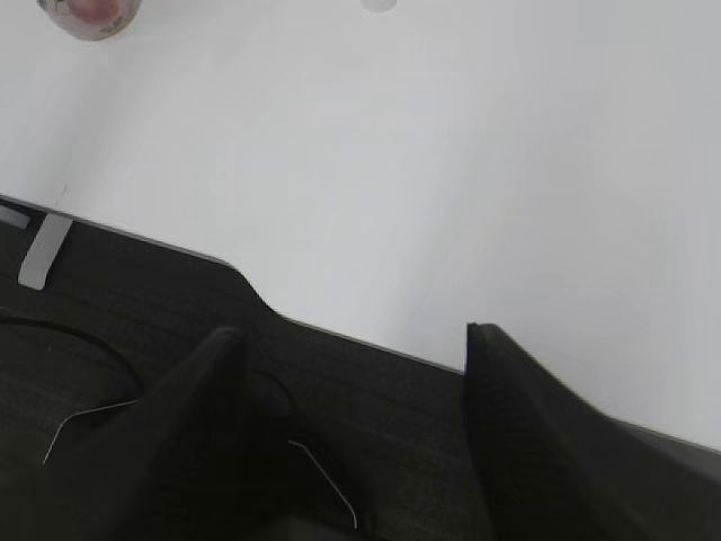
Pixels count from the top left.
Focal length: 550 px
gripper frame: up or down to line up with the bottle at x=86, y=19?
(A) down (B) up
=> B
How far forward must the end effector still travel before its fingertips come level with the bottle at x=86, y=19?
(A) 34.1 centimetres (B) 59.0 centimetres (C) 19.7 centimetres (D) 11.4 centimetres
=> A
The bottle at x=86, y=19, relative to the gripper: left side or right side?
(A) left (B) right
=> A
